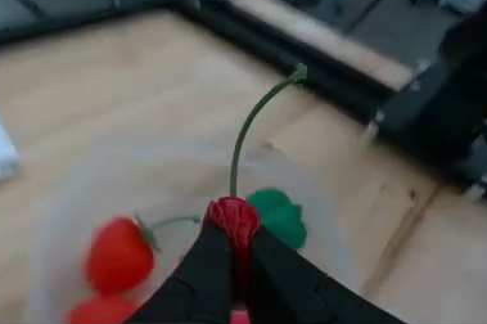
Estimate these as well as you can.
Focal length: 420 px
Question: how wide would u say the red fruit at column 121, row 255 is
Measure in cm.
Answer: about 3.9 centimetres

